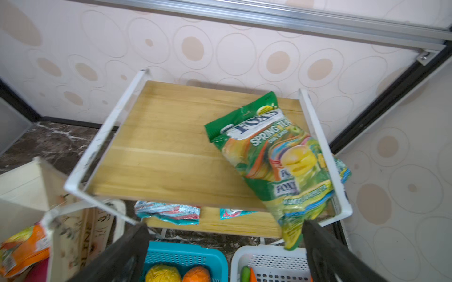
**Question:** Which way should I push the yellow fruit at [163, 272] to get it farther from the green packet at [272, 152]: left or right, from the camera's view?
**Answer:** left

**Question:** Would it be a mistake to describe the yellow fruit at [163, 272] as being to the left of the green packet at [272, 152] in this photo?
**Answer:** no

